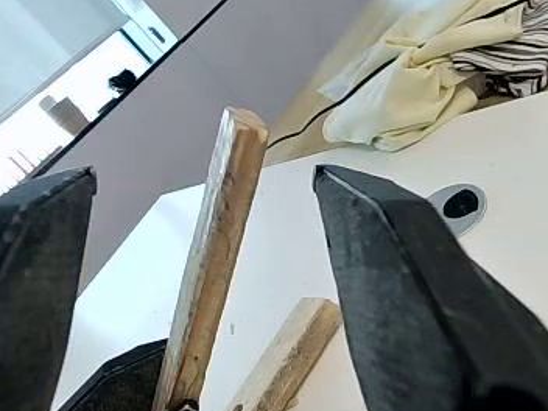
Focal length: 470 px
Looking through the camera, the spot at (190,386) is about 16 centimetres away.
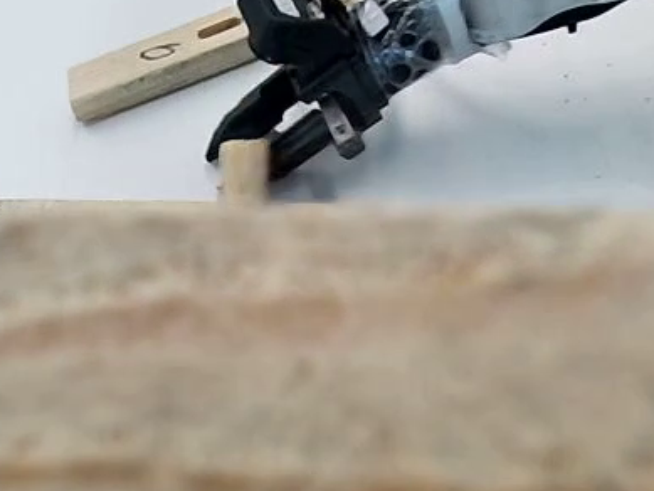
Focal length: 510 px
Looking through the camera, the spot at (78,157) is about 31 centimetres away.
